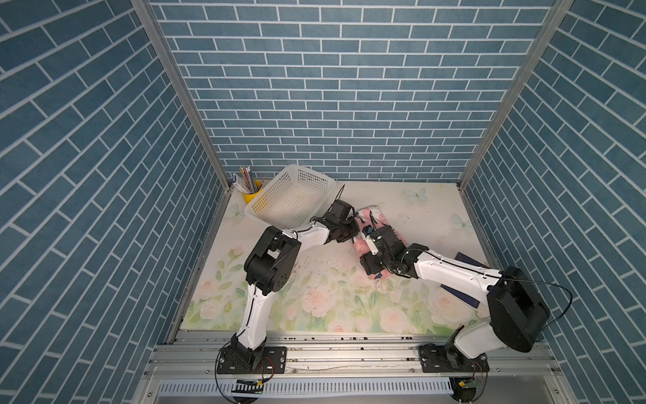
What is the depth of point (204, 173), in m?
1.076
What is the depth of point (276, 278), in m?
0.543
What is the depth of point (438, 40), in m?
0.786
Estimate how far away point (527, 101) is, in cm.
86.0
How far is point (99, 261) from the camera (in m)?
0.588
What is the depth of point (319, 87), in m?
0.900
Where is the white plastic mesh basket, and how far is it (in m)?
(297, 198), 1.168 m
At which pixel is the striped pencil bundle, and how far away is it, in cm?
(252, 186), 107.0 cm
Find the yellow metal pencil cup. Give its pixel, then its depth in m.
(248, 199), 1.059 m
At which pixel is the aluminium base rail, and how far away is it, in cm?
(386, 357), 76.6 cm
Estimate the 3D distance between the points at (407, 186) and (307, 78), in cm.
68.5
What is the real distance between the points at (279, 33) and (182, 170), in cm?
58.6
